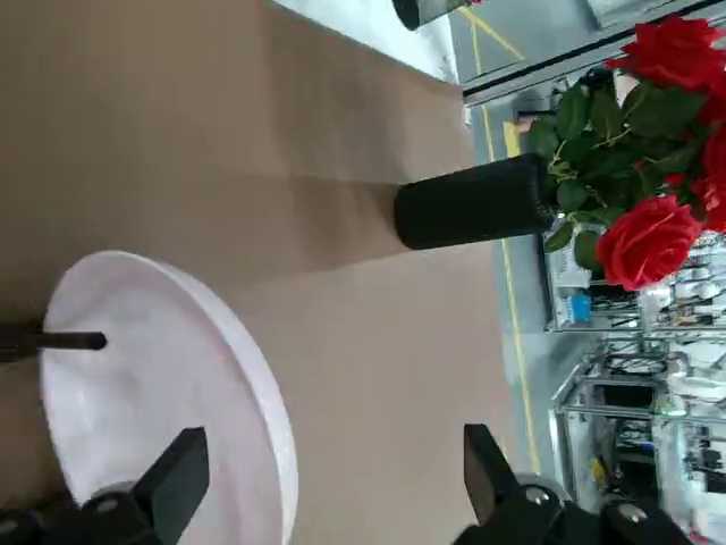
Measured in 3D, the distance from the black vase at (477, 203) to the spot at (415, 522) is 16.3 inches.
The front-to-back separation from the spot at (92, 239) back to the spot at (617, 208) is 6.6 inches.
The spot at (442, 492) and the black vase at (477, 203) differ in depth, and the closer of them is the black vase at (477, 203).
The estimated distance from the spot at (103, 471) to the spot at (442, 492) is 19.4 inches.
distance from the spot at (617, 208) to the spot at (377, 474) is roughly 15.7 inches
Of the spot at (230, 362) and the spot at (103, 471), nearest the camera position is the spot at (230, 362).
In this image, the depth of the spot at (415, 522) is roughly 22.3 inches.
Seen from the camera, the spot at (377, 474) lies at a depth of 20.2 inches.
